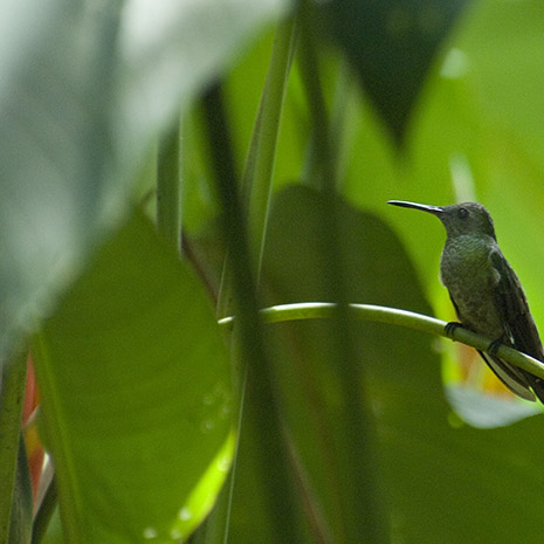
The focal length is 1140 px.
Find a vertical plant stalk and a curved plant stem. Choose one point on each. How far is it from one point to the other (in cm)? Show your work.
Vertical plant stalk: at (268, 138), depth ≈ 49.6 cm
Curved plant stem: at (433, 330), depth ≈ 49.3 cm
Offset in the image plane ≈ 11.0 cm
Depth offset = 49.6 − 49.3 = 0.3 cm
Straight-line distance = √(offset in the image plane² + depth offset²) = √(11.0² + 0.3²) = 11.0 cm
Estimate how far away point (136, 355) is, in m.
0.467
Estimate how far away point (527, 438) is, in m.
0.645
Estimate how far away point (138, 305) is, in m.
0.468
